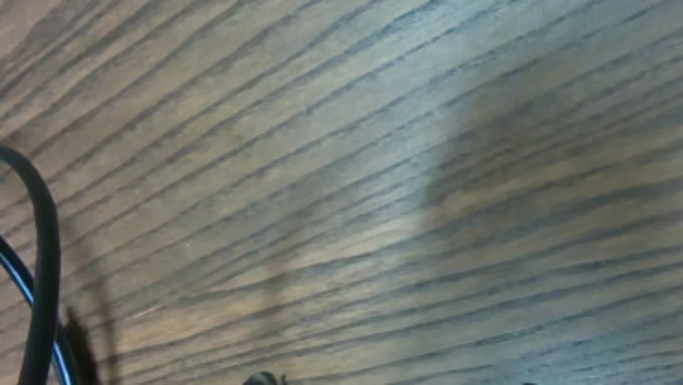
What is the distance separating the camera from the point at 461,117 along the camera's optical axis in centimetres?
16.8

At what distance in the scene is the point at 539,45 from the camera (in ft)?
0.517

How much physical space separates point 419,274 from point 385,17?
0.076 metres

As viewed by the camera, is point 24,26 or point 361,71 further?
point 24,26

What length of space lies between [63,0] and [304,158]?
0.306 feet

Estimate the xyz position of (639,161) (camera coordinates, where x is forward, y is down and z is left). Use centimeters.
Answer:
(15.5, -0.8, -8.1)

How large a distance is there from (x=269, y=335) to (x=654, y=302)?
11.9cm

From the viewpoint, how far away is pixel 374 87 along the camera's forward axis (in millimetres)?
174

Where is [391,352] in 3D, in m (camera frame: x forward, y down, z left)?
(0.188, 0.050, -0.016)

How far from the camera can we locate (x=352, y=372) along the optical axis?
0.635 ft

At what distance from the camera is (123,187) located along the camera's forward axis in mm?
207

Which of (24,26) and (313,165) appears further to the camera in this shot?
(24,26)

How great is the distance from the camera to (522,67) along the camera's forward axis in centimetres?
16.0

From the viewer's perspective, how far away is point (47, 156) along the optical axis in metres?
0.214

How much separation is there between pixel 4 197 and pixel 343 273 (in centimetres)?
12.5

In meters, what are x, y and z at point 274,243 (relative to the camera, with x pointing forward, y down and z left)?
(0.193, 0.016, 0.020)

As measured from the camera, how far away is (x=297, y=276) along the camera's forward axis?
19.3 cm

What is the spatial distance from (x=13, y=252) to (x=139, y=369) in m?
0.061

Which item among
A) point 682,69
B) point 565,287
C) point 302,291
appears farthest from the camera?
point 302,291

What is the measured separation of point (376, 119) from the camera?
17.6cm

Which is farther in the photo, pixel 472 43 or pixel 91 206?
pixel 91 206

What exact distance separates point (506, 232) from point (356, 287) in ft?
0.163

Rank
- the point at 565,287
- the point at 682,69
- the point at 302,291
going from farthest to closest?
the point at 302,291, the point at 565,287, the point at 682,69
